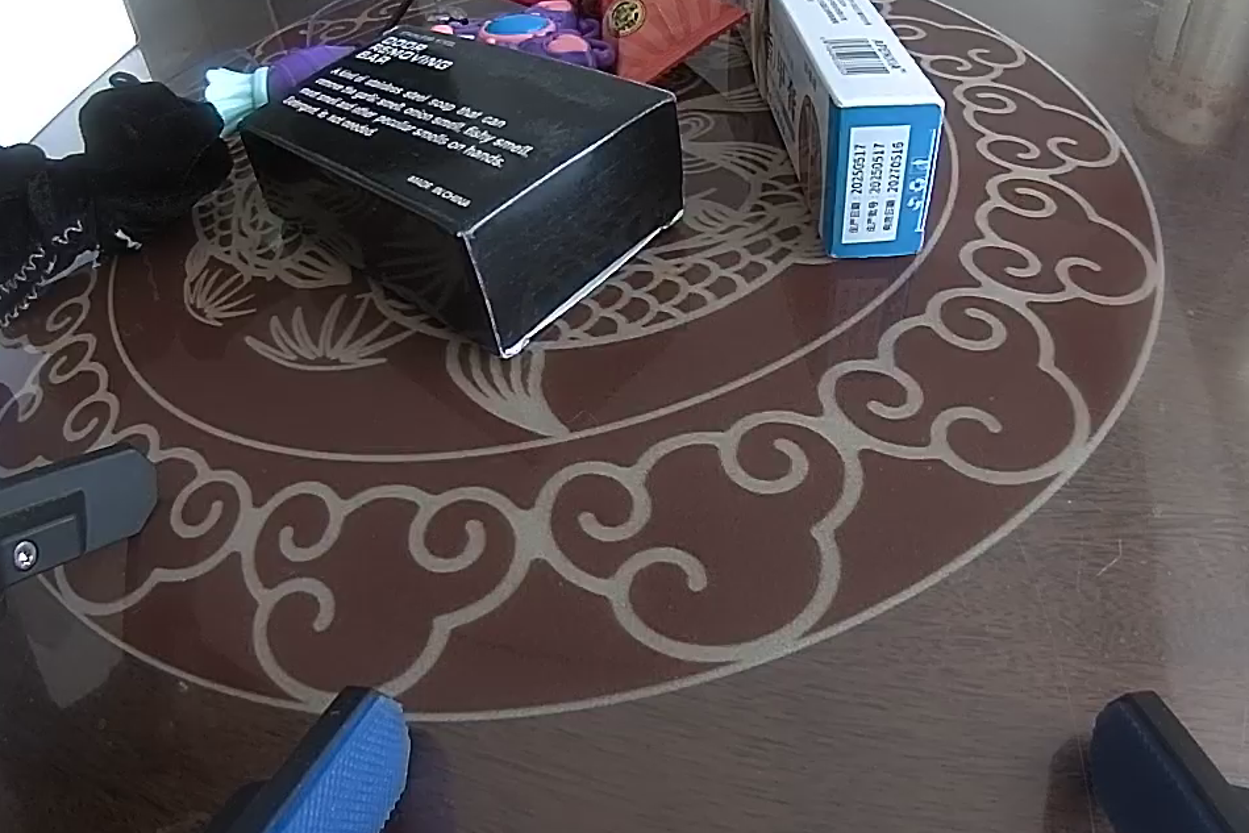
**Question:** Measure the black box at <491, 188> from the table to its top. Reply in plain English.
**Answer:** The black box at <491, 188> rises 3.5 cm from the table.

